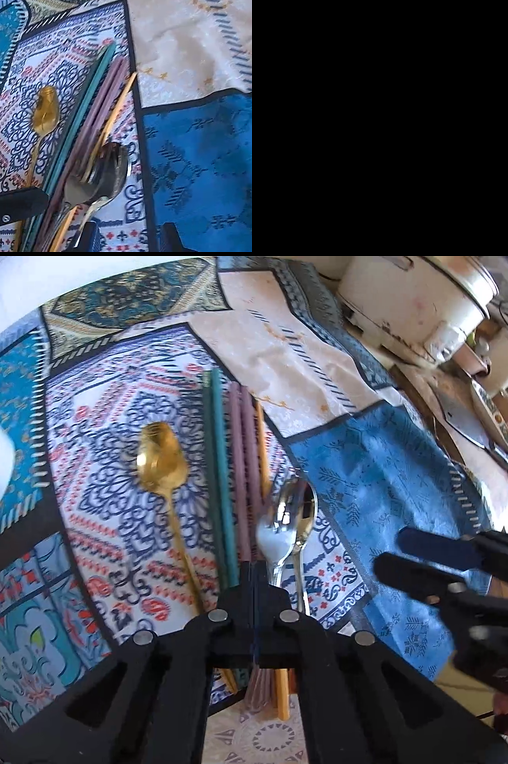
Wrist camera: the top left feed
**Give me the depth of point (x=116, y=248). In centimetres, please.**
It's 15.5 cm away.

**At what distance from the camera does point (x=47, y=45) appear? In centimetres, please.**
30.6 cm from the camera.

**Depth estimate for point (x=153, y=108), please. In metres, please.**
Somewhere near 0.202 m.

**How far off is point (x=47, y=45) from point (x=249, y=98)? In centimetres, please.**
Estimated: 25.2 cm.

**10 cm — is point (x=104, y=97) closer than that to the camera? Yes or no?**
No.

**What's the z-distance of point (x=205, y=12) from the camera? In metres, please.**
It's about 0.252 m away.

